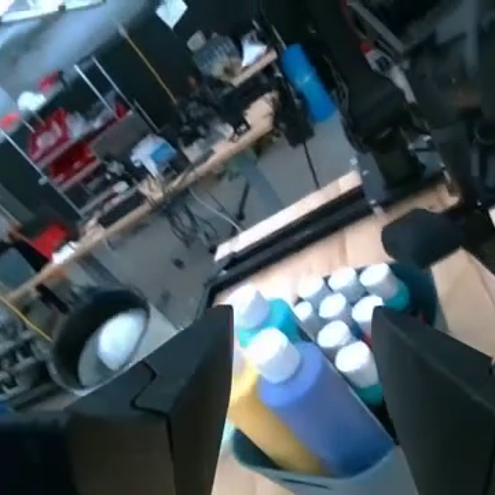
**If this photo were turned upside down, would the white cap at pixel (271, 352) show up to the left or right of the small teal bottle at pixel (378, 279)?**
right

**From the camera's view, which side of the white cap at pixel (271, 352) faces away from the small teal bottle at pixel (378, 279), right or left, so a sideways reach there won't hit the small teal bottle at pixel (378, 279)?**
left

